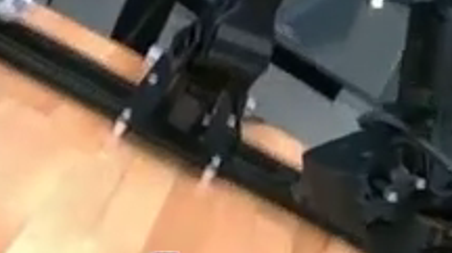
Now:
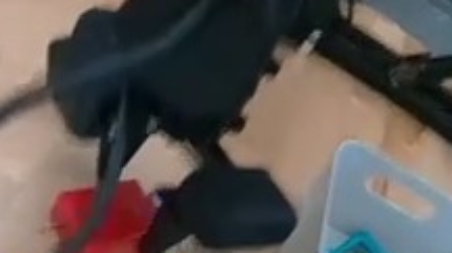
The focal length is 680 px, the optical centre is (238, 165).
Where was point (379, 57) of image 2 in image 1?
[282, 176]
